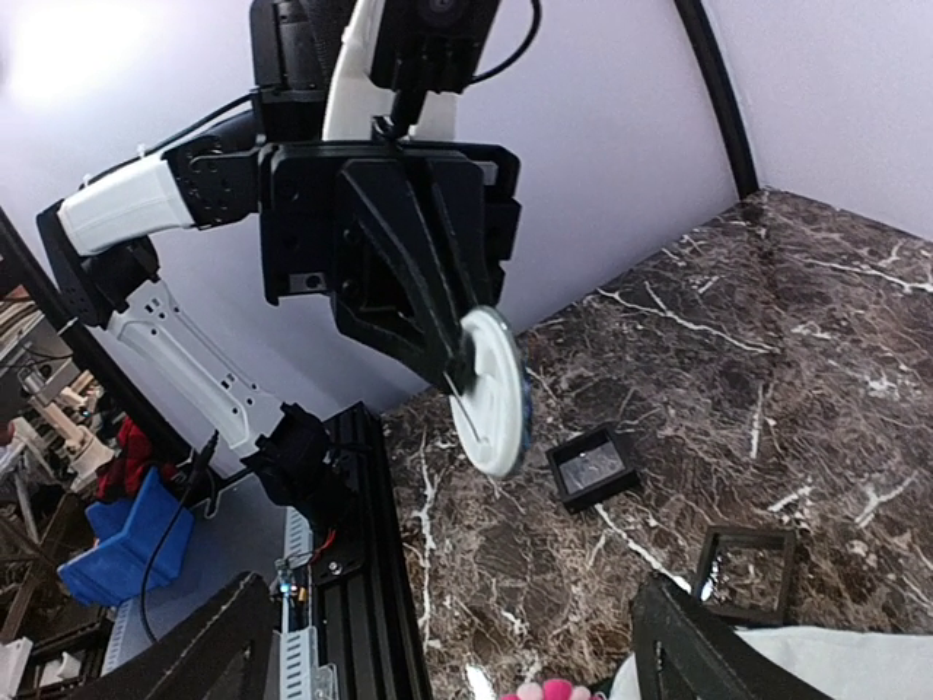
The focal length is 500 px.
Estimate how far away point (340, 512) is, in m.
0.523
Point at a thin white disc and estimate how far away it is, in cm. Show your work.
Location: (490, 429)
Edges: (487, 308), (487, 474)
Size in the image = 474 − 308 = 166 px
Real size ≈ 4.0 cm
Distance from the camera = focal length × real size ÷ size in the image = 500 × 4.0 ÷ 166 = 12.0 cm
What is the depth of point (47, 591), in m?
2.066
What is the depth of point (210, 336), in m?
0.643
